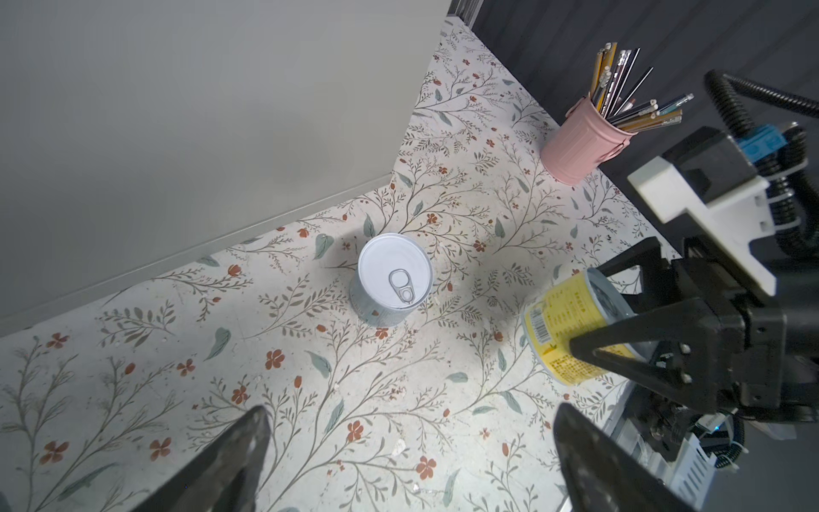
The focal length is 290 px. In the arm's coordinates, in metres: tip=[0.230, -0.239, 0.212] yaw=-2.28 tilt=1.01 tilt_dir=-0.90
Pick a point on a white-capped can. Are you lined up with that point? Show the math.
White-capped can: at (390, 285)
Going straight down, the gripper lands at: (342, 428)
Offset right in the image ≈ 0.027 m
Offset up in the image ≈ 0.109 m
Image right, in the arm's axes = (cos(yaw), sin(yaw)) = (cos(-2.28), sin(-2.28)) = (-0.651, -0.759)
Image up, in the arm's axes = (-sin(yaw), cos(yaw)) = (0.759, -0.651)
Move = offset right × image right + offset up × image up = 0.027 × (-0.651, -0.759) + 0.109 × (0.759, -0.651) = (0.065, -0.091) m
Target = tip + move = (0.230, -0.239) + (0.065, -0.091) = (0.295, -0.330) m
Distance to move = √(0.065² + (-0.091)²) = 0.112 m
Lined up (within 0.02 m)? 0.112 ≥ 0.02, so no
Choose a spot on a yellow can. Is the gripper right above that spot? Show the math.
Yellow can: at (581, 304)
Going straight down, the gripper lands at: (342, 428)
Offset right in the image ≈ 0.152 m
Offset up in the image ≈ 0.073 m
Image right, in the arm's axes = (cos(yaw), sin(yaw)) = (cos(-2.28), sin(-2.28)) = (-0.651, -0.759)
Image up, in the arm's axes = (-sin(yaw), cos(yaw)) = (0.759, -0.651)
Move = offset right × image right + offset up × image up = 0.152 × (-0.651, -0.759) + 0.073 × (0.759, -0.651) = (-0.044, -0.163) m
Target = tip + move = (0.230, -0.239) + (-0.044, -0.163) = (0.186, -0.402) m
Distance to move = √((-0.044)² + (-0.163)²) = 0.169 m
Lined up (within 0.02 m)? 0.169 ≥ 0.02, so no
